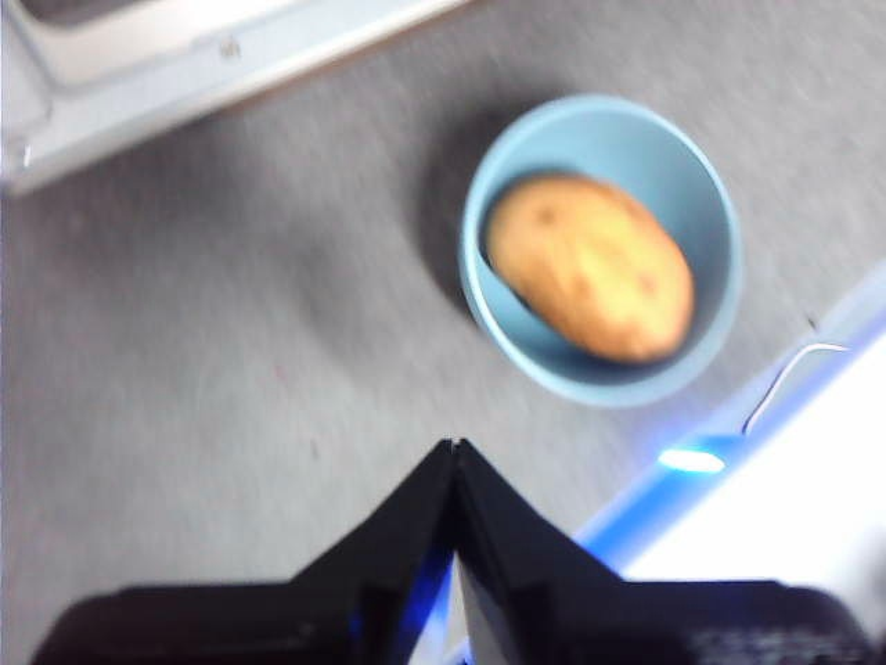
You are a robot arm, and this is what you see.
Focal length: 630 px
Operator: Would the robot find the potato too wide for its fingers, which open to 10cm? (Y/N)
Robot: N
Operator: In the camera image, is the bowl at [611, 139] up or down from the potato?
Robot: up
